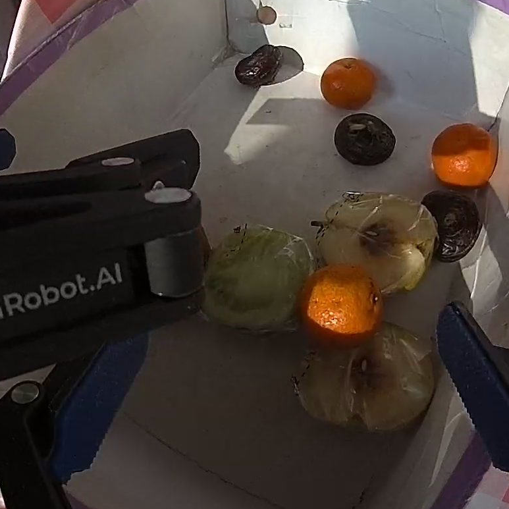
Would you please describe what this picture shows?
A dark robotic gripper reaches into a pale container holding orange citrus fruits, plastic-wrapped pieces of fruit and some dark, wrinkled items.
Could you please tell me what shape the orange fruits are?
They are round, roughly like slightly flattened balls.
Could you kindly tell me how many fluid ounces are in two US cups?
16 US fluid ounces
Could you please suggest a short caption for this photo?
Robot gripper over assorted fruit
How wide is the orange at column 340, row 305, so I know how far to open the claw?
approx. 36 mm
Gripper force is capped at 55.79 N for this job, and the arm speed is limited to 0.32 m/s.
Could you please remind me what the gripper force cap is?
The gripper force is capped at 55.79 N.
